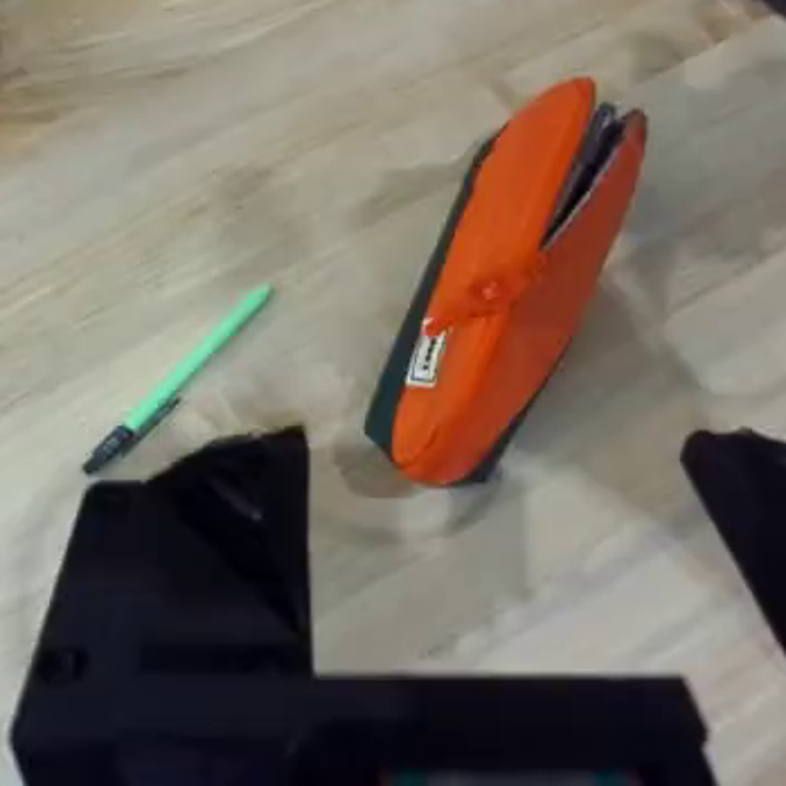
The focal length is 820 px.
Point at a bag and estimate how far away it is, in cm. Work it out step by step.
Location: (514, 291)
Endpoints: (420, 483), (594, 85)
Size in pixels = √((594 − 420)² + (483 − 85)²) = 434 px
Real size ≈ 22.3 cm
Depth = focal length × real size ÷ size in pixels = 820 × 22.3 ÷ 434 = 42.1 cm
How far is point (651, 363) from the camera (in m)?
0.492
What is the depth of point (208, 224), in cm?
48.2
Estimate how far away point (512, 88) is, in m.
0.513
